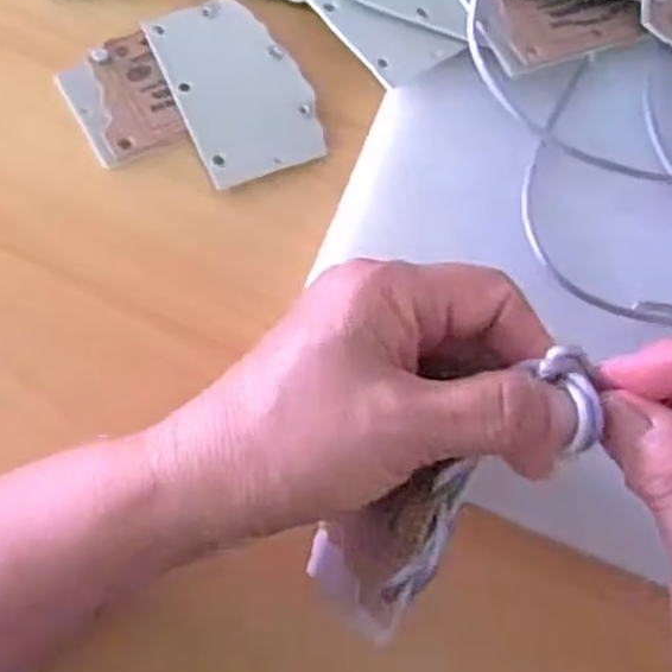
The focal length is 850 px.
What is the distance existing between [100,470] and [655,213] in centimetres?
25.0

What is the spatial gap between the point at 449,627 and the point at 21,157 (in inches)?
9.63

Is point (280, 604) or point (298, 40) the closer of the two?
point (280, 604)

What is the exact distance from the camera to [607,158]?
1.204ft

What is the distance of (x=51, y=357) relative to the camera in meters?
0.309

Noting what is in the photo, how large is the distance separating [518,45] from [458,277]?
0.164m

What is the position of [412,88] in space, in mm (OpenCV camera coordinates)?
(32, -105, 360)

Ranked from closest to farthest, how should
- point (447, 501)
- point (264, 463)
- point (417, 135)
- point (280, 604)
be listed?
point (264, 463) → point (447, 501) → point (280, 604) → point (417, 135)

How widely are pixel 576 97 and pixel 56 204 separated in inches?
8.81

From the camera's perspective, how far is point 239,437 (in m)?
0.232

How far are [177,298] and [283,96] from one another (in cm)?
10.0

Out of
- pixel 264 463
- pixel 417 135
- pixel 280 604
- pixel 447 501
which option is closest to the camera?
pixel 264 463

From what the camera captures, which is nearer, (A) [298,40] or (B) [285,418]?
(B) [285,418]

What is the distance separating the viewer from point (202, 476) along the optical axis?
0.232 meters

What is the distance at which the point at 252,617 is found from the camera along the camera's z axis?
31.8 cm

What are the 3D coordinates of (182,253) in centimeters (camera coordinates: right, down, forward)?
(-6.2, -3.3, 33.4)

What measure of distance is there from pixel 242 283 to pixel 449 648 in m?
0.152

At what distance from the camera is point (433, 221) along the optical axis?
1.131 ft

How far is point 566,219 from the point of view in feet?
1.160

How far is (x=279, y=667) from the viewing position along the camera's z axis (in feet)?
1.039

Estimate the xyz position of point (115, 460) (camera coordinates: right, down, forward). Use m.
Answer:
(-0.062, 0.034, 0.236)

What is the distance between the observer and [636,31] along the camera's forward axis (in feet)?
1.253
